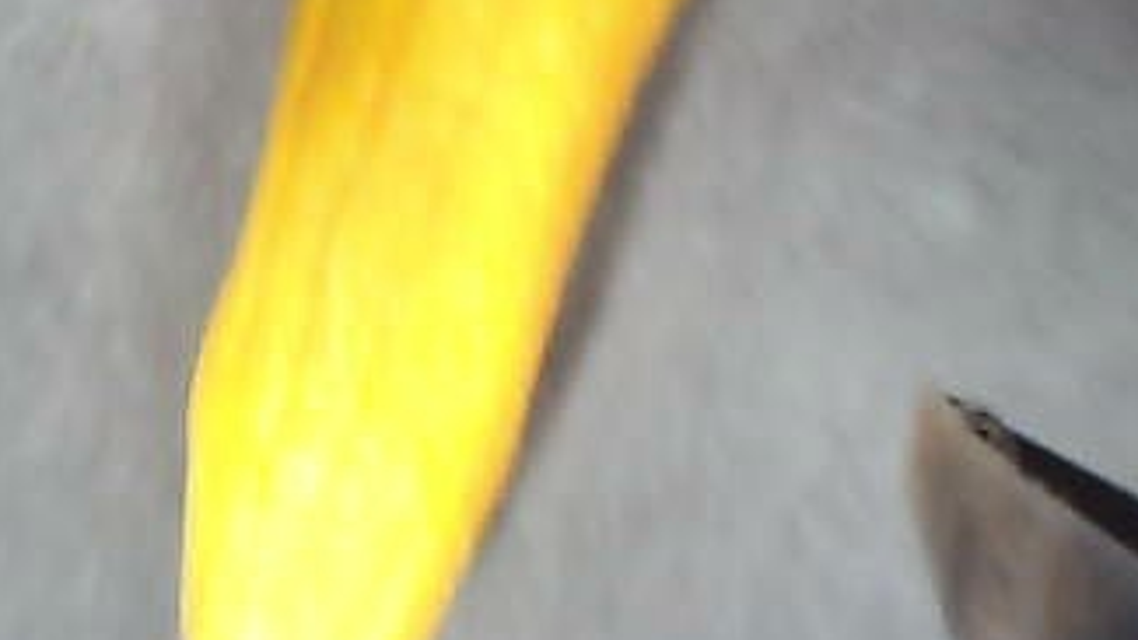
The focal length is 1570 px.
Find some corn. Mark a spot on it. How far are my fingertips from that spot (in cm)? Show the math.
Where the fingertips would meet: pixel (397, 428), depth ≈ 13.4 cm
Corn: pixel (442, 169), depth ≈ 16.7 cm
Ahead = object depth − fingertip depth = 16.7 − 13.4 = 3.3 cm
Right of the fingertips ≈ 0.5 cm
Down from the fingertips ≈ -2.1 cm
Total distance = √(ahead² + right² + down²) = √(3.3² + 0.5² + (-2.1)²) = 3.9 cm
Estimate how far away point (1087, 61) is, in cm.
19.1
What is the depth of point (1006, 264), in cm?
19.6
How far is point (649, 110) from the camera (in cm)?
20.0
